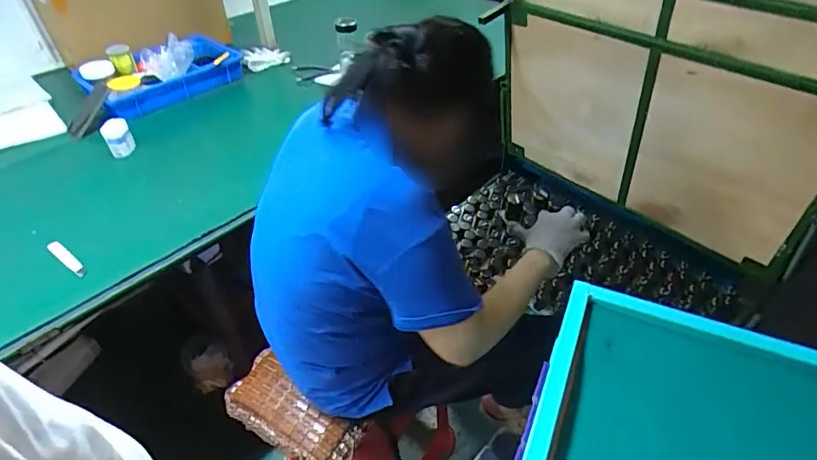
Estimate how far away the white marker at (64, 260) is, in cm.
97.6
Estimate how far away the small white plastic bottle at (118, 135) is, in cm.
123.5
